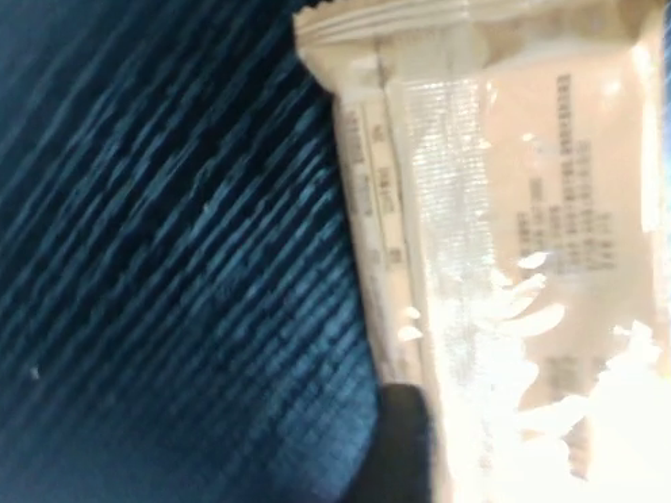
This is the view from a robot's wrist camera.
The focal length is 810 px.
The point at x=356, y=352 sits 18 centimetres from the camera.
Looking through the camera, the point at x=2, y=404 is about 19 centimetres away.
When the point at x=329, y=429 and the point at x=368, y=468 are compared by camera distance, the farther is the point at x=329, y=429.
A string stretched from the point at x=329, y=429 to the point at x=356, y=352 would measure 2 centimetres.
